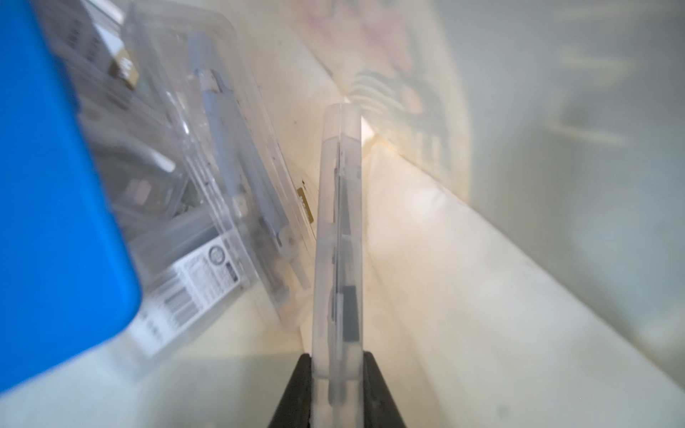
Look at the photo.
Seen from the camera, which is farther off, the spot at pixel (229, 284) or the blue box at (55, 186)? The spot at pixel (229, 284)
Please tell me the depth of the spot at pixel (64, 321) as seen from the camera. 6.5 centimeters
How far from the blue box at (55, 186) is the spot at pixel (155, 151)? 4.6 centimeters
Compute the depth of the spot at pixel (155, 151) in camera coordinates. 11.0 centimeters
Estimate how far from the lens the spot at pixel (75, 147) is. 7.5 centimeters
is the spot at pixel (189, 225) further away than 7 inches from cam No
